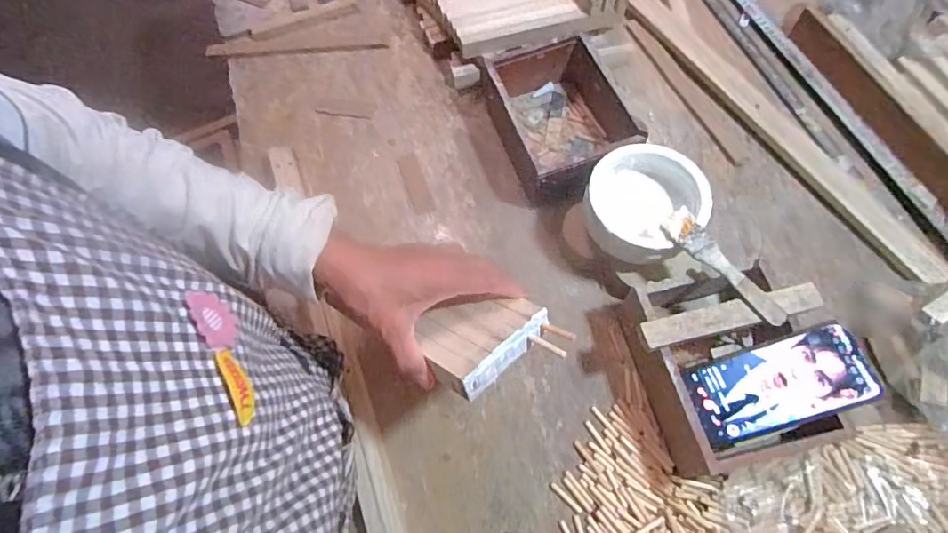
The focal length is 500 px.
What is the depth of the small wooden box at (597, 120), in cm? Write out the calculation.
Edge pixels: (512, 50), (579, 193)
Physical span parallel to the image plane ~ 20.7 cm
Span in pixels = sqrt((579 - 512)**2 + (193 - 50)**2) = 158 px
Distance from the camera = focal length * physical span / span in pixels = 500 * 20.7 / 158 = 65.5 cm
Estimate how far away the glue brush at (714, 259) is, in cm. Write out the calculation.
Edge pixels: (669, 214), (781, 325)
Physical span parallel to the image plane ~ 15.4 cm
Span in pixels = sqrt((781 - 669)**2 + (325 - 214)**2) = 158 px
Distance from the camera = focal length * physical span / span in pixels = 500 * 15.4 / 158 = 48.7 cm
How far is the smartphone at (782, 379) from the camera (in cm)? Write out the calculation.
Edge pixels: (696, 412), (866, 357)
Physical span parallel to the image plane ~ 16.7 cm
Span in pixels = sqrt((866 - 696)**2 + (412 - 357)**2) = 179 px
Distance from the camera = focal length * physical span / span in pixels = 500 * 16.7 / 179 = 46.6 cm
